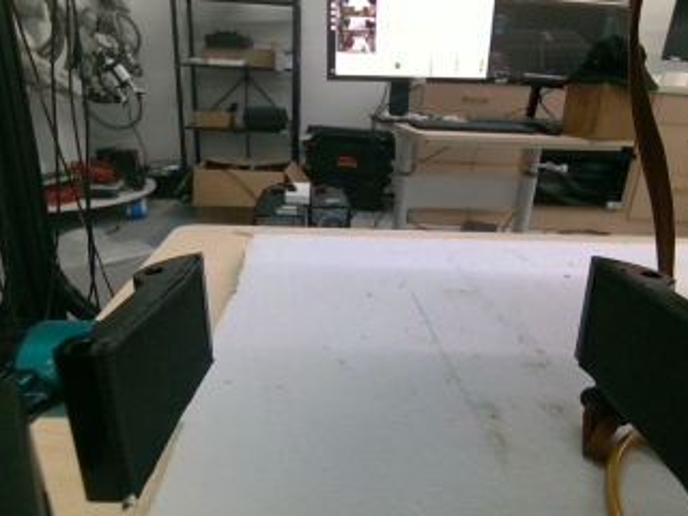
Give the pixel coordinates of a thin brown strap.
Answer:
(652, 162)

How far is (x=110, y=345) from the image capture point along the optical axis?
0.07 meters

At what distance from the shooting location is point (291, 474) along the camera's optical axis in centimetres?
20.9

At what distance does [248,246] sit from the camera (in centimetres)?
50.6

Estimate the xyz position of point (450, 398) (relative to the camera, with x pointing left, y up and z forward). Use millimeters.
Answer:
(-61, -81, 267)

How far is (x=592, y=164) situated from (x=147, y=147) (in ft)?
9.44

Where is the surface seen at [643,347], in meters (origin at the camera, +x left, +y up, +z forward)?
(-0.054, -0.016, 0.082)

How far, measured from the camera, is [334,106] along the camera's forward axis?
3.17 metres

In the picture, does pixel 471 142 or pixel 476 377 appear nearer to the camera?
pixel 476 377

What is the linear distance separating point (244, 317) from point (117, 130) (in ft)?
10.65

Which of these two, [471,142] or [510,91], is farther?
[510,91]

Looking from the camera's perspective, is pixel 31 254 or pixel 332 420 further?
pixel 31 254

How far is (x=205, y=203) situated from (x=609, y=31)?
79.37 inches

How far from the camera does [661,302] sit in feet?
0.26

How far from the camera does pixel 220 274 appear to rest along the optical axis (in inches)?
17.39

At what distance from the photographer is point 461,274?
44.9cm

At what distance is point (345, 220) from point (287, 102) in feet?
5.76

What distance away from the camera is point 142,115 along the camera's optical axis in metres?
3.11

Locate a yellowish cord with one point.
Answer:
[613, 461]
